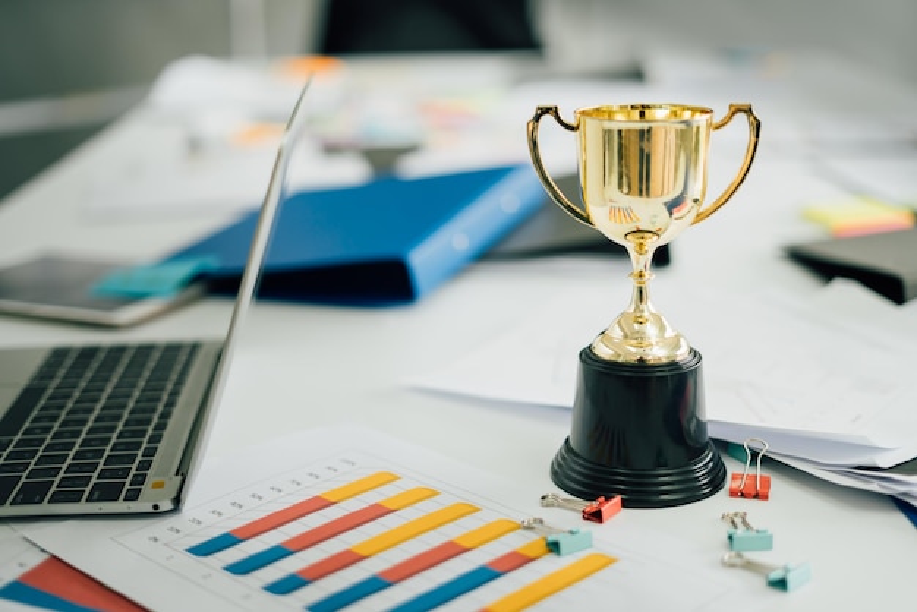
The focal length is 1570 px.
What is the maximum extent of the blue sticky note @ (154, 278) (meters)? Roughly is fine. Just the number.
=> 0.09
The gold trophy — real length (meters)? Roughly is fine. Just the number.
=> 0.19
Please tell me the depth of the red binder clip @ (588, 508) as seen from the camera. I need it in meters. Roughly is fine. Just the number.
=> 0.73
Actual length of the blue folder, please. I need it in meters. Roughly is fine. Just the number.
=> 0.26
